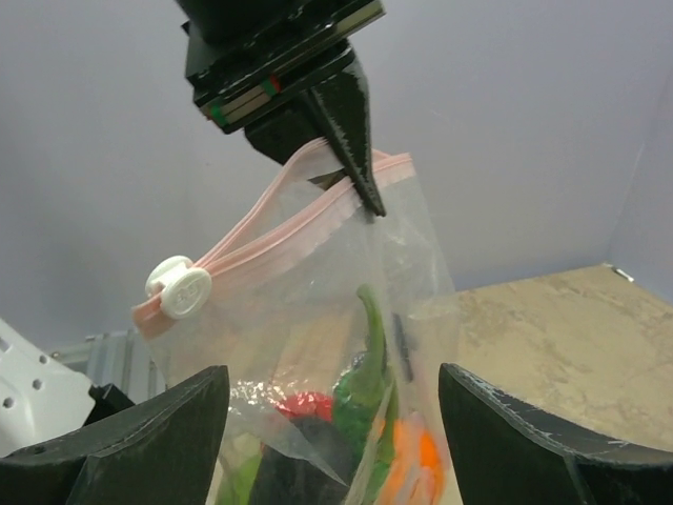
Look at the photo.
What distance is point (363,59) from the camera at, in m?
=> 0.527 m from the camera.
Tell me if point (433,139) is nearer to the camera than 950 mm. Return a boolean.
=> true
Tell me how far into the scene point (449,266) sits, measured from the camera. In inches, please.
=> The camera is 27.8 in from point (449,266).
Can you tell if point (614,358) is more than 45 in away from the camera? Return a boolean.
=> false
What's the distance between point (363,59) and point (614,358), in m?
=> Close to 0.480 m.
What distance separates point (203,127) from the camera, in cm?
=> Around 50.7 cm.
